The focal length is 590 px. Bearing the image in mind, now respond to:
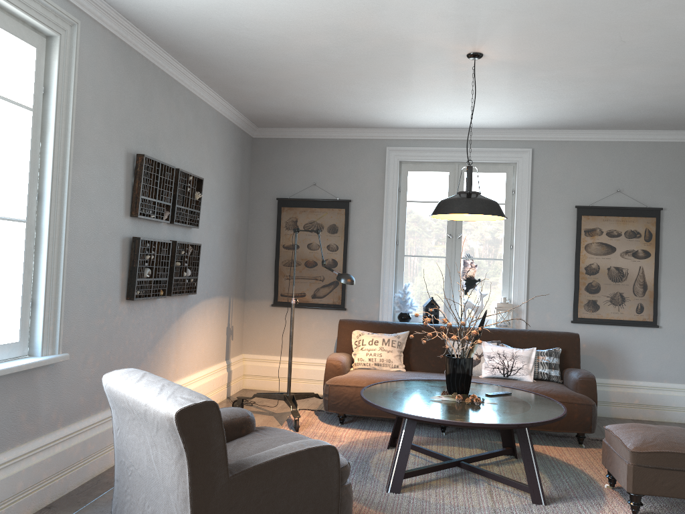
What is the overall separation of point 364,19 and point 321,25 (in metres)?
0.28

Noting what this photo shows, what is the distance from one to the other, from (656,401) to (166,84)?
5132 mm

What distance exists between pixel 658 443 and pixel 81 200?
345 cm

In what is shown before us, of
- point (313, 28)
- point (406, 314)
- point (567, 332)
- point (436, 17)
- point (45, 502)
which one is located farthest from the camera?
point (406, 314)

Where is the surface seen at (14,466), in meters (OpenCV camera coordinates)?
(-1.58, 1.02, 2.85)

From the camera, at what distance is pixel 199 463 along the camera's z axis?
2125 mm

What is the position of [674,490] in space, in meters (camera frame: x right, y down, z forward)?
(1.77, 1.27, 3.16)

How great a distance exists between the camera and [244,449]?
9.19ft

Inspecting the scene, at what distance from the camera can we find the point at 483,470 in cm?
367

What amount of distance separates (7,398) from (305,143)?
407 centimetres

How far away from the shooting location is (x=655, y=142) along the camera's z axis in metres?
5.69

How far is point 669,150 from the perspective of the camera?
567 centimetres

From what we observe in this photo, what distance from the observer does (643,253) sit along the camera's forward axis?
5.64 m

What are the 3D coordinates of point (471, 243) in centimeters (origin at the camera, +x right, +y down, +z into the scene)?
(130, -10, 598)

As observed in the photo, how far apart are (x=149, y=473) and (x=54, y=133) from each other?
1797mm

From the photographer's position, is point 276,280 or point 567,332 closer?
point 567,332

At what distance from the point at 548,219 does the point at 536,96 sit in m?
1.51

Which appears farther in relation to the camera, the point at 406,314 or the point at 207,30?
the point at 406,314

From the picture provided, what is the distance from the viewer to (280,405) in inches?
217

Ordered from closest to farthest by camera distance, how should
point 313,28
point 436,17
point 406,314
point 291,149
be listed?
point 436,17
point 313,28
point 406,314
point 291,149

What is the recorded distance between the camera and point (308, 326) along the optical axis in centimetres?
616

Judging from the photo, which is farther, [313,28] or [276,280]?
[276,280]

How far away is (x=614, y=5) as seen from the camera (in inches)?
123
